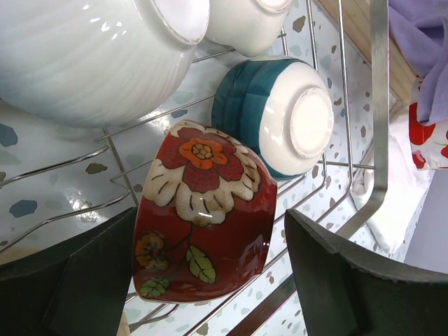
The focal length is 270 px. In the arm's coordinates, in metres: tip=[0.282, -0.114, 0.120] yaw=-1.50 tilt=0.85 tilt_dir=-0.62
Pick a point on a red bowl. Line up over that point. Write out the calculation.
Red bowl: pixel (204, 224)
Spot straight below the gripper: (213, 215)
Error right in the picture ~ -0.024 m
Error up in the picture ~ 0.012 m (measured in the arm's xy plane; from this camera angle, the point appears below the landing spot)
Picture right, in the arm's axes = (cos(yaw), sin(yaw)) = (cos(-1.50), sin(-1.50)) = (0.071, -0.997)
Picture up, in the arm's axes = (-sin(yaw), cos(yaw)) = (0.997, 0.071)
Move = error right * picture right + error up * picture up = -0.024 * (0.071, -0.997) + 0.012 * (0.997, 0.071) = (0.010, 0.025) m
Target = tip + move = (0.282, -0.114) + (0.010, 0.025) = (0.292, -0.089) m
Length of the move = sqrt(0.010**2 + 0.025**2) = 0.027 m
Lined up already (within 0.02 m)? 0.027 >= 0.02, so no
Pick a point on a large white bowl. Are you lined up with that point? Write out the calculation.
Large white bowl: pixel (85, 62)
Spot straight below the gripper: (213, 215)
Error right in the picture ~ -0.057 m
Error up in the picture ~ 0.072 m
Picture right, in the arm's axes = (cos(yaw), sin(yaw)) = (cos(-1.50), sin(-1.50)) = (0.071, -0.997)
Picture up, in the arm's axes = (-sin(yaw), cos(yaw)) = (0.997, 0.071)
Move = error right * picture right + error up * picture up = -0.057 * (0.071, -0.997) + 0.072 * (0.997, 0.071) = (0.068, 0.062) m
Target = tip + move = (0.282, -0.114) + (0.068, 0.062) = (0.350, -0.052) m
Length of the move = sqrt(0.068**2 + 0.062**2) = 0.092 m
Lined up (within 0.02 m)? 0.092 >= 0.02, so no
